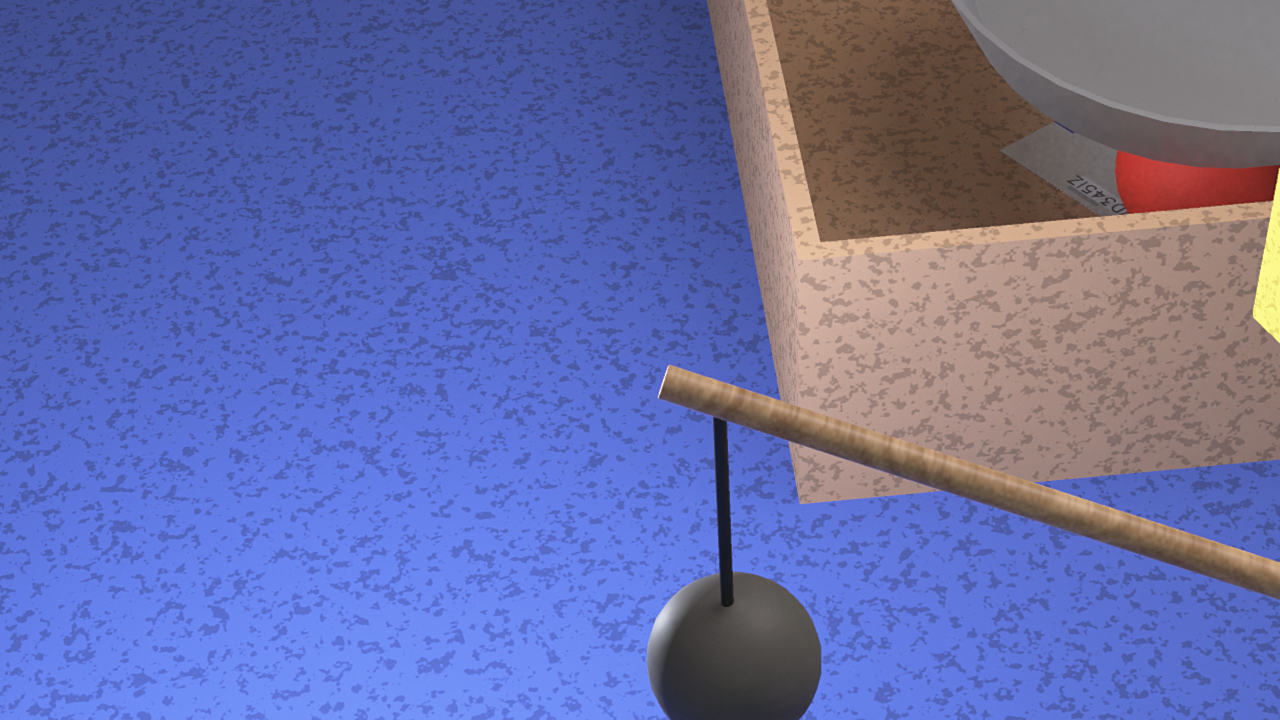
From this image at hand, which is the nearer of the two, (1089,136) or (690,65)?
(1089,136)

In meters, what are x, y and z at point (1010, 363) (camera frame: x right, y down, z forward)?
(0.134, 0.001, 0.754)

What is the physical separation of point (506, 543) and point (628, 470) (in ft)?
0.19

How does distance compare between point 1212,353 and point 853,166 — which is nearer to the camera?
point 1212,353

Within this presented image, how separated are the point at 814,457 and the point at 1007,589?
0.09 meters

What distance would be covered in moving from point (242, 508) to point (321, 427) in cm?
5.1

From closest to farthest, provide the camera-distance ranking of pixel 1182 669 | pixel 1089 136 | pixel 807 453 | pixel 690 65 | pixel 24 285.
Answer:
pixel 1182 669, pixel 807 453, pixel 1089 136, pixel 24 285, pixel 690 65

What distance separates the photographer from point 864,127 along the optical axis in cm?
96.7

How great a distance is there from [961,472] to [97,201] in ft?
2.41

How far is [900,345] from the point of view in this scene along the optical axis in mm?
744

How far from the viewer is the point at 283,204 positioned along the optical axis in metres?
0.95

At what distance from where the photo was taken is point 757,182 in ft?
2.80

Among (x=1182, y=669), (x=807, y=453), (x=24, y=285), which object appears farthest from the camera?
(x=24, y=285)

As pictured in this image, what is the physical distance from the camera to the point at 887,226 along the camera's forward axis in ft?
2.99

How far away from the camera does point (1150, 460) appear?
79.3cm

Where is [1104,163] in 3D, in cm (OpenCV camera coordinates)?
(20.8, -8.8, 93.7)

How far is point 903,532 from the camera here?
30.75 inches

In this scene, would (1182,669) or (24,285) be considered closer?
(1182,669)

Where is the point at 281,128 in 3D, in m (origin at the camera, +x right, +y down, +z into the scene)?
(-0.171, -0.111, 0.998)

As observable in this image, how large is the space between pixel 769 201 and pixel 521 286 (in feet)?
0.46

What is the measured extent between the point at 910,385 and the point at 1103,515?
1.517 ft

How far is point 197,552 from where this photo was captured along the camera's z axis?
2.604 ft

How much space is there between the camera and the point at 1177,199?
2.780 ft
